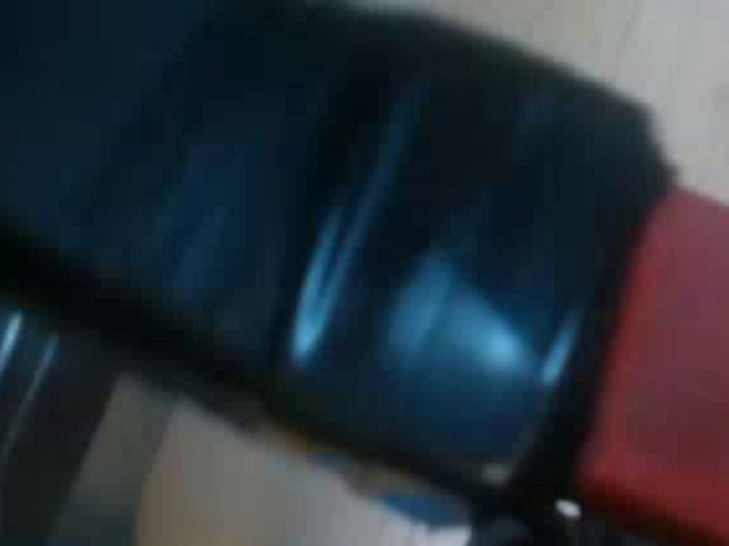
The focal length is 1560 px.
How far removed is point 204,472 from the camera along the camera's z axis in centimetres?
28.1

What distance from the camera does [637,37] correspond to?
30.1 centimetres

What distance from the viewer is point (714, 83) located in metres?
0.300

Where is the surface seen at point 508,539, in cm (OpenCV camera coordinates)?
(1.0, 1.8, 10.5)

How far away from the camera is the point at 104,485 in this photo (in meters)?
0.248

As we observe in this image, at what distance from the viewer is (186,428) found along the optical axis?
0.925ft

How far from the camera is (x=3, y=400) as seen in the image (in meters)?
0.228

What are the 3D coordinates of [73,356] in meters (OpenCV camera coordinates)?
(-0.042, 0.012, 0.232)

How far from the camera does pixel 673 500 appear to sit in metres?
0.095

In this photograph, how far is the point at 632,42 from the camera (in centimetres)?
30.1

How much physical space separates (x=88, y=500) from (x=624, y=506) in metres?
0.158

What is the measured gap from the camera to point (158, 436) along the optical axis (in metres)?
0.275

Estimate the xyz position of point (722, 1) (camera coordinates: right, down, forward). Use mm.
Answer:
(71, -54, 303)
